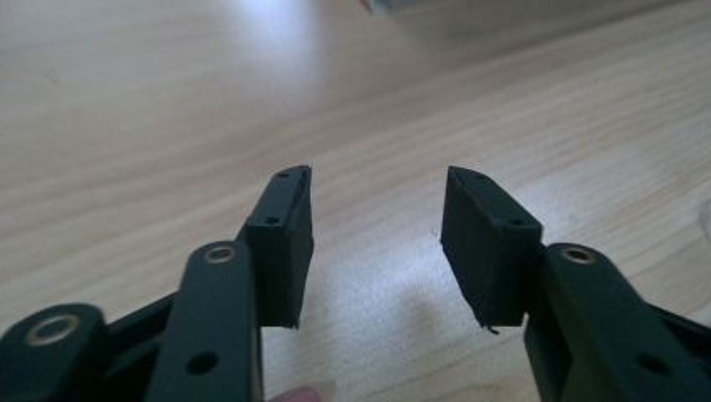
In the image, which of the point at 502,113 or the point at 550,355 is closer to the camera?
the point at 550,355

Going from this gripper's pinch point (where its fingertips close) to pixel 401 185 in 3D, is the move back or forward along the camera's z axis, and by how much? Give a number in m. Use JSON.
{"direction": "forward", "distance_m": 0.040}

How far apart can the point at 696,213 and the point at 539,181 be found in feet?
0.203

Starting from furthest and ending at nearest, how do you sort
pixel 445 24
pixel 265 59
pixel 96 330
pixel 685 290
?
pixel 445 24, pixel 265 59, pixel 685 290, pixel 96 330

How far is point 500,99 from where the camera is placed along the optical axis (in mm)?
182

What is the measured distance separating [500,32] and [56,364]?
242 mm

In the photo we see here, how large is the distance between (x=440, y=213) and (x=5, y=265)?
16.1cm

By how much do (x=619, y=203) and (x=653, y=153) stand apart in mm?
38

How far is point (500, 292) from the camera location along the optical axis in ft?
0.260

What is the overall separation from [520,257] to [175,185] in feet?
0.437

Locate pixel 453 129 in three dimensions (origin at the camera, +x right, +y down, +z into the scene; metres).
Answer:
(0.046, -0.033, 0.170)

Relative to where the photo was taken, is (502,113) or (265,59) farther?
(265,59)

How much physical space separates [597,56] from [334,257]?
0.190 m

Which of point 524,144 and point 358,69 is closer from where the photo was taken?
point 524,144

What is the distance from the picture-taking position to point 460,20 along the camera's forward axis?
0.221 m

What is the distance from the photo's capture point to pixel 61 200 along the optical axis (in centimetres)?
14.5

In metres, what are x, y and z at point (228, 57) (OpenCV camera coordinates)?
(-0.069, -0.078, 0.198)

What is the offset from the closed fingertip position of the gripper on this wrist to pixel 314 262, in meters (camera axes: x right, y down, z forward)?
(-0.025, 0.020, 0.020)

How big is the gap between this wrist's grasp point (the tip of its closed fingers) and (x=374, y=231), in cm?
3.0

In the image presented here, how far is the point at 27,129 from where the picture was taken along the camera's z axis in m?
0.167

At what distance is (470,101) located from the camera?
18.0cm

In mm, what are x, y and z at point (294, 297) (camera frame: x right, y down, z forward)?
(-14, 22, 82)

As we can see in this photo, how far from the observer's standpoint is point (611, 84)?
19.0 cm

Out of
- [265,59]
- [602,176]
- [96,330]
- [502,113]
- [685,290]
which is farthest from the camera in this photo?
[265,59]

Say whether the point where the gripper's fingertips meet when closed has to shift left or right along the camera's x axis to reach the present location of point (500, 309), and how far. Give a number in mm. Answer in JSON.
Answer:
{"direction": "right", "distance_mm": 22}

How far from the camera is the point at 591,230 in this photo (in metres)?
0.141

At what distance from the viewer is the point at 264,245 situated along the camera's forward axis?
0.078 metres
